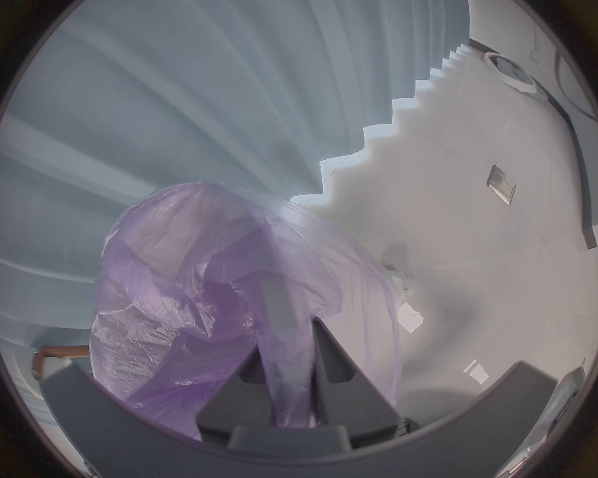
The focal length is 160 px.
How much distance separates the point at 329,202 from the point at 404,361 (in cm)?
57.6

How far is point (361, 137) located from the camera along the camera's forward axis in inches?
17.98

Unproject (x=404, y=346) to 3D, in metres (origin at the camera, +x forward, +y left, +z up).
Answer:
(0.378, -0.322, -0.323)

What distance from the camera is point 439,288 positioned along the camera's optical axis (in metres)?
0.371

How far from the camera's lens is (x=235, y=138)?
28.5 centimetres

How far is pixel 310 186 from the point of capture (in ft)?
1.681

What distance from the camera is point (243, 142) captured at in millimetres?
301

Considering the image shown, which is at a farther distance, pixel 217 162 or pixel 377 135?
pixel 377 135

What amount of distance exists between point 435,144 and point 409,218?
34.0 cm

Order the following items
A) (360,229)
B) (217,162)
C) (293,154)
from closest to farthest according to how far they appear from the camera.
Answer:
(217,162), (293,154), (360,229)

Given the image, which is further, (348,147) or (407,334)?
(348,147)

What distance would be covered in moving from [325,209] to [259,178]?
248 mm

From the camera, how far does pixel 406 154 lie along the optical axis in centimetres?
47.1

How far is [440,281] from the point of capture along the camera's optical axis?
374 millimetres

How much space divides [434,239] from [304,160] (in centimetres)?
45.0

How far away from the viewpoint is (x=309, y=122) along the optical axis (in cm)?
37.8

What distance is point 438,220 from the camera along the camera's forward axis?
400 millimetres

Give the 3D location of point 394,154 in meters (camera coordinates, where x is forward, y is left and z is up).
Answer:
(0.488, -0.346, 0.305)

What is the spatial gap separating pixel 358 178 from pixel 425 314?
48.8 cm

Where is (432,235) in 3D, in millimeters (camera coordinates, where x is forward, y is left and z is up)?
(399, -405, 13)

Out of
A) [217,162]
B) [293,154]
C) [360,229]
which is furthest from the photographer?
[360,229]

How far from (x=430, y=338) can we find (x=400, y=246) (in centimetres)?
30.6

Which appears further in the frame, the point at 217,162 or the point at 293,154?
the point at 293,154
